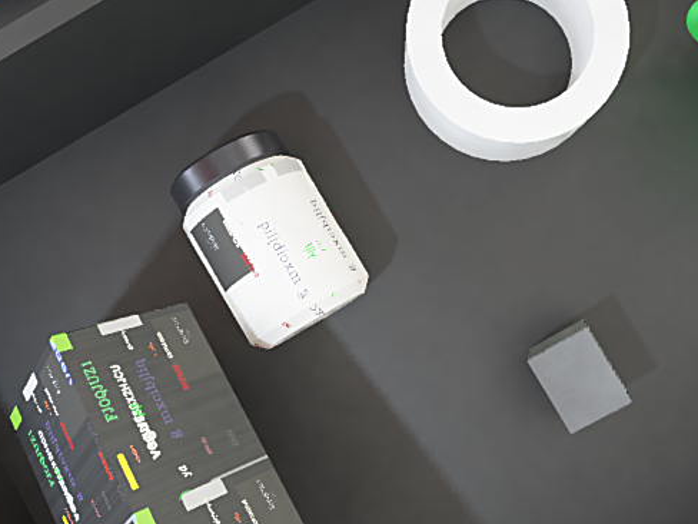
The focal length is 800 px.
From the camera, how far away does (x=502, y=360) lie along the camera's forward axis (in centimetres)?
43.6

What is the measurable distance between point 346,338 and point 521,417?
104mm

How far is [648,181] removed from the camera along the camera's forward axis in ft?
1.439

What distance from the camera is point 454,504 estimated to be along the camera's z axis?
43.2 cm

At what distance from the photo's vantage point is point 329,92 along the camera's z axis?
45.0cm

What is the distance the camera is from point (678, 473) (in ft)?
1.403

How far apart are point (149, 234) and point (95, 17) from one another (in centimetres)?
13.5

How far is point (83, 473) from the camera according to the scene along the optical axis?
1.064ft

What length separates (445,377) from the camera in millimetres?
437

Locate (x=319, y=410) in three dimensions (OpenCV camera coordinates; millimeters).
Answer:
(-16, 81, 439)

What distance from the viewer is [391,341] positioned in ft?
1.441

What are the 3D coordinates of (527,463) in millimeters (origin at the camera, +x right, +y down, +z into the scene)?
(96, 109, 432)

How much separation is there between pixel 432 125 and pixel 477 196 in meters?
0.046

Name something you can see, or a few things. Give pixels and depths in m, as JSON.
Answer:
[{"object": "jar", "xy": [266, 236], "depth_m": 0.377}, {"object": "block", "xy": [578, 377], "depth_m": 0.396}]

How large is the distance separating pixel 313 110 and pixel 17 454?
9.82 inches
